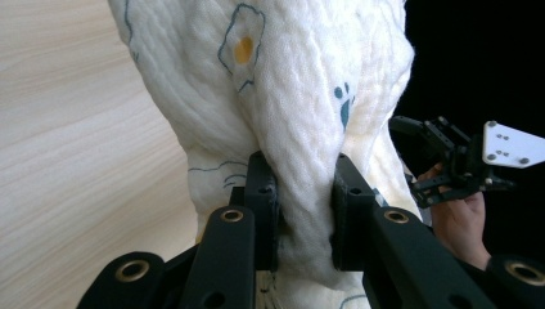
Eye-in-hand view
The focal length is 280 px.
<question>What's the depth to the spot at pixel x=293, y=286 (mm)? A rough figure will do. Just the number.</question>
<answer>90</answer>
<question>Quick one: depth of the spot at pixel x=115, y=27 (mm)? A rough figure will do. Just the number.</question>
<answer>276</answer>
<question>What is the depth value of the spot at pixel x=333, y=286 (mm)? A rough figure will do. Just the number.</question>
<answer>88</answer>
<question>What's the length of the vector from the spot at pixel x=293, y=286 to the spot at pixel x=348, y=170 (mm)? A rough figure will do. Just the number.</question>
<answer>42</answer>
